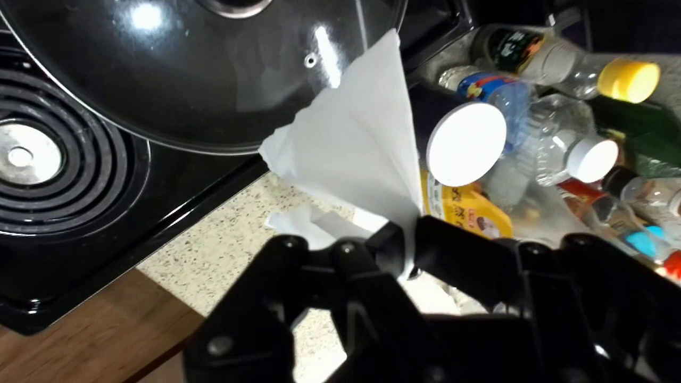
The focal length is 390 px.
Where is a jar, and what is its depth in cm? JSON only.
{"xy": [466, 143], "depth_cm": 37.0}
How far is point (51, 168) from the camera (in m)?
0.33
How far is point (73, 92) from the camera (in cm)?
25.5
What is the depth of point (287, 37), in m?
0.34
